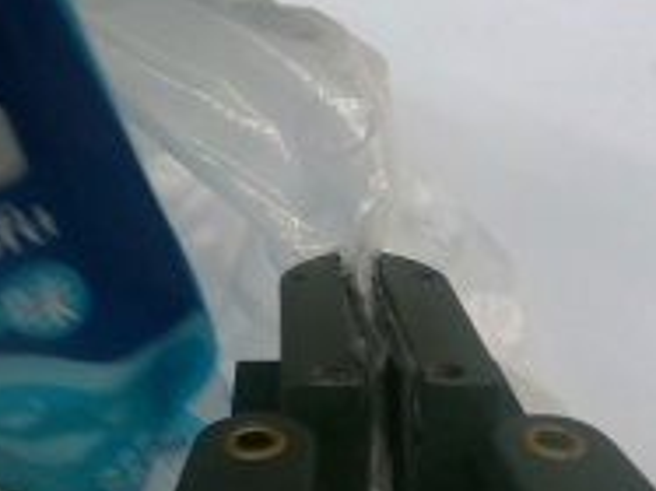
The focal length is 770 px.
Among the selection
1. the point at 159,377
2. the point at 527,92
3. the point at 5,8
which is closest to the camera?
the point at 5,8

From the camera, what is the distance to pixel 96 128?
0.358 ft

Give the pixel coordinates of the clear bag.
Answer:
[254,103]

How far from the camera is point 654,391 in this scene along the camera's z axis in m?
0.22

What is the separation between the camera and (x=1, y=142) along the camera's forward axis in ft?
0.36

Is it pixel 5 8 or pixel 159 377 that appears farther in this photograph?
pixel 159 377

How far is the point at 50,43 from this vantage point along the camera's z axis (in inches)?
3.83

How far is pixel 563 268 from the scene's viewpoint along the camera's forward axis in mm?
247

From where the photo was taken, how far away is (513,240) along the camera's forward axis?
0.841 feet

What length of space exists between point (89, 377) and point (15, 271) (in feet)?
0.10

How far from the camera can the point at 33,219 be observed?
12.1 centimetres

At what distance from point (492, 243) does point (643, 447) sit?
0.261 ft

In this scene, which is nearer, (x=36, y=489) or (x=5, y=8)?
(x=5, y=8)

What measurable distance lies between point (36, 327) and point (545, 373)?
5.78 inches

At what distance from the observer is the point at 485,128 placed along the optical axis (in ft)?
0.96

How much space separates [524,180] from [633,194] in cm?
3.6

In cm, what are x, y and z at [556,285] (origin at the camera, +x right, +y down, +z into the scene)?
(7.1, 1.3, 24.3)

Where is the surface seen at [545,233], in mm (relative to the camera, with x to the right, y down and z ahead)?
(72, -4, 257)
